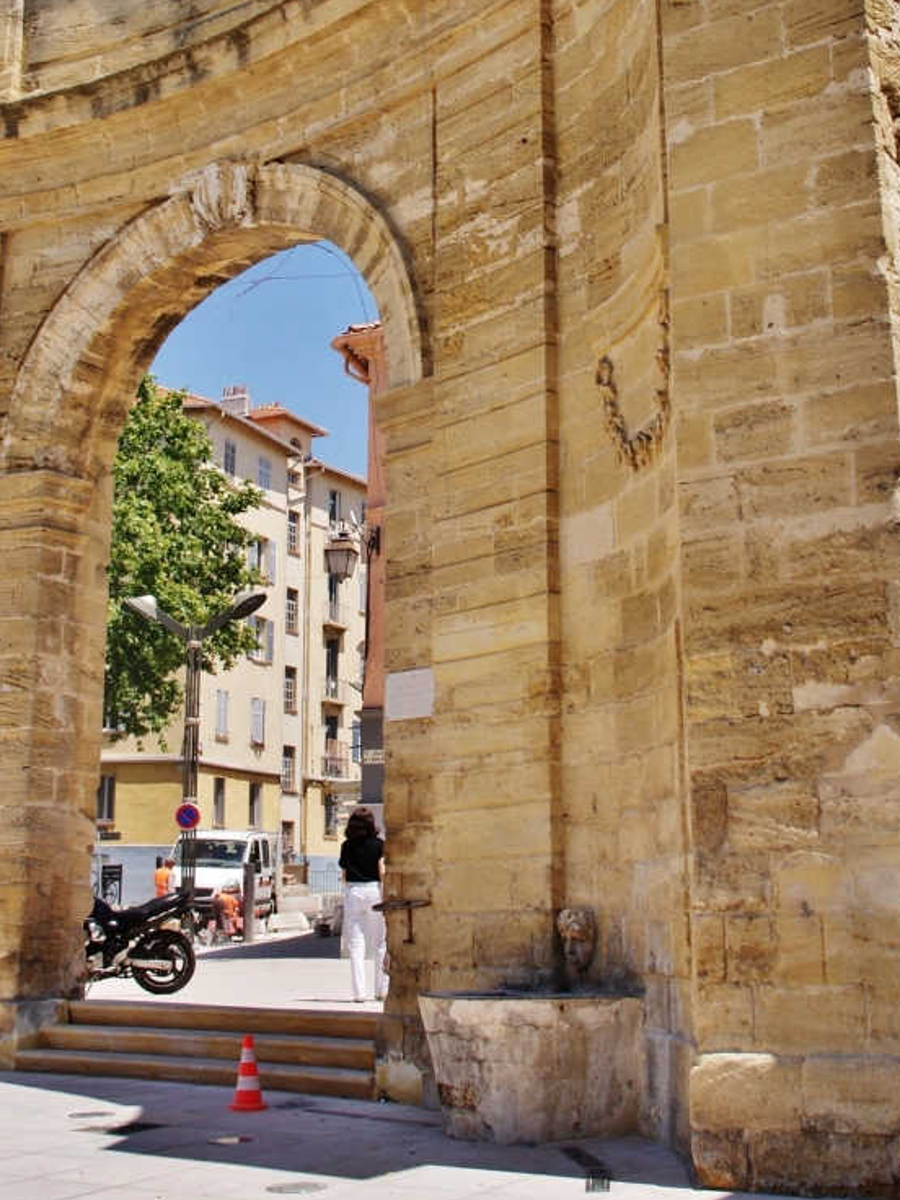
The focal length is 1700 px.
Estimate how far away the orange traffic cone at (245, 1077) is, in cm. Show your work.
Opposite edges: (244, 1034), (259, 1111)
True span ≈ 32.1 cm
Span in the image = √((259 - 244)² + (1111 - 1034)²) = 78 px
Distance from the camera = focal length × true span / span in the image = 1700 × 32.1 / 78 = 699.6 cm
